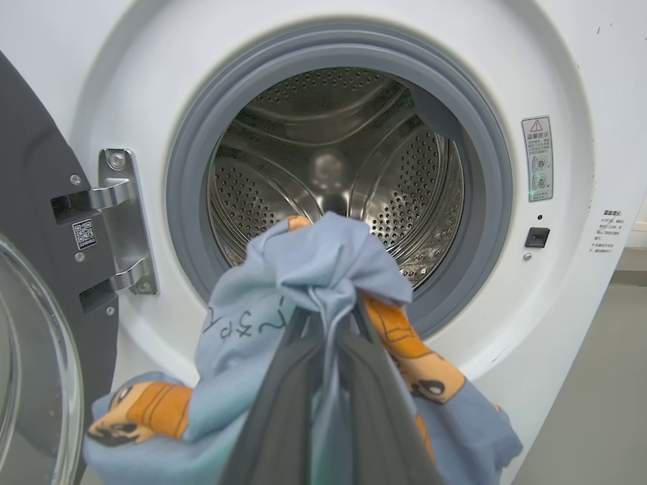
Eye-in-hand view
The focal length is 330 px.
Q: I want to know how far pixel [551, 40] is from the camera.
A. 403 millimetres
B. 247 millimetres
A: B. 247 millimetres
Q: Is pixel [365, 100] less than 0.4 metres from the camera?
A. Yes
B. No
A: B. No
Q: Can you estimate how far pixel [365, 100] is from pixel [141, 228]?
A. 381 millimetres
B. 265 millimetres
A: A. 381 millimetres
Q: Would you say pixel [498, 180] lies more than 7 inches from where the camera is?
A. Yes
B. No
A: A. Yes
